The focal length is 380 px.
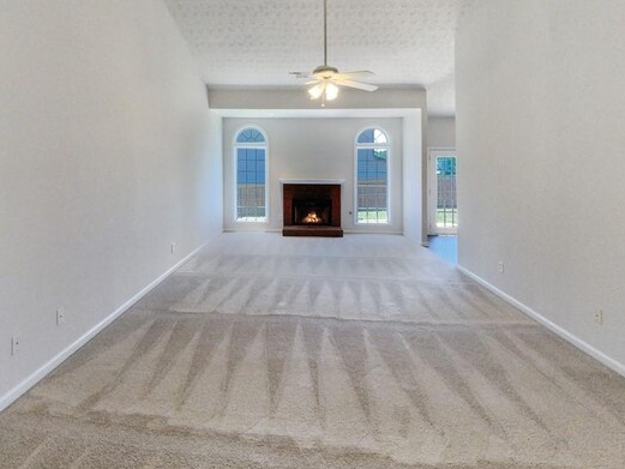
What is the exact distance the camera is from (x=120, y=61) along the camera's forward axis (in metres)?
3.20

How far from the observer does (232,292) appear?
391cm

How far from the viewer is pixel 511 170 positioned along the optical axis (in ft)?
12.1

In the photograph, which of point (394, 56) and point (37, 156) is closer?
point (37, 156)

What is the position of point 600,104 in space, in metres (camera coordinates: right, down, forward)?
(1.74, -0.79, 2.47)

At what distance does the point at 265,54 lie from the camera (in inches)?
233

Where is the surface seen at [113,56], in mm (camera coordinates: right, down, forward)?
(-1649, -1464, 3065)

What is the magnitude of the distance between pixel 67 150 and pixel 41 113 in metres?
0.33

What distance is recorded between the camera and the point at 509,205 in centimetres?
374

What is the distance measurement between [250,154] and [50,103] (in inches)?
284

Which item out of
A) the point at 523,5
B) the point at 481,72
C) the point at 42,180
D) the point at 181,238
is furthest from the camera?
the point at 181,238

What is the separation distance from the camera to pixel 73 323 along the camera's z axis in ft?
8.04

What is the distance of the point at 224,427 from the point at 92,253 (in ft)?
5.78

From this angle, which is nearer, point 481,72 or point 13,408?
point 13,408

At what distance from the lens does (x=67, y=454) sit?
58.2 inches

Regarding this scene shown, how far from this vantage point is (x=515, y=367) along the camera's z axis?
2.39 meters

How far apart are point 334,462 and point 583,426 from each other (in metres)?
1.19

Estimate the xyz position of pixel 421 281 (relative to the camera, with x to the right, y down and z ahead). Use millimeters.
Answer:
(1269, 554, 4556)

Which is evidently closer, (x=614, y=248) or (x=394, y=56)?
(x=614, y=248)

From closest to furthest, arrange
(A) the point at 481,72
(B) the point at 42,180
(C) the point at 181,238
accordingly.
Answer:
(B) the point at 42,180 < (A) the point at 481,72 < (C) the point at 181,238

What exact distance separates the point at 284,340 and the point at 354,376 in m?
0.67

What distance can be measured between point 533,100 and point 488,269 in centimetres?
178

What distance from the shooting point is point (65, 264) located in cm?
236
